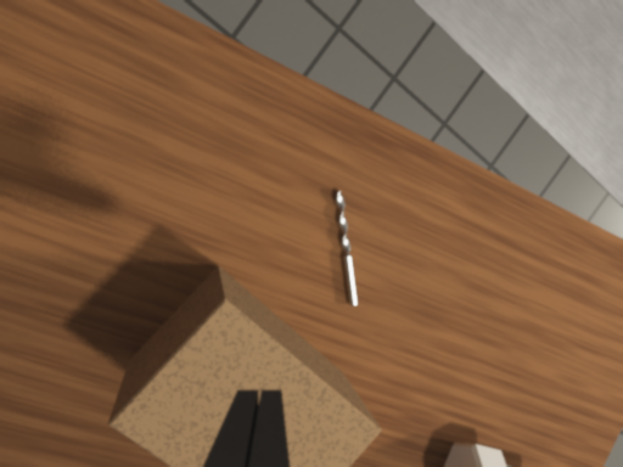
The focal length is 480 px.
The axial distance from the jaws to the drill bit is 0.118 metres.
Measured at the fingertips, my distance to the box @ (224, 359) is 0.056 metres.
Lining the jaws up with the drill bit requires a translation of 0.033 metres right and 0.005 metres up.
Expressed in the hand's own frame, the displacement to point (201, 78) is 0.034 metres left, 0.086 metres up and 0.115 metres forward.
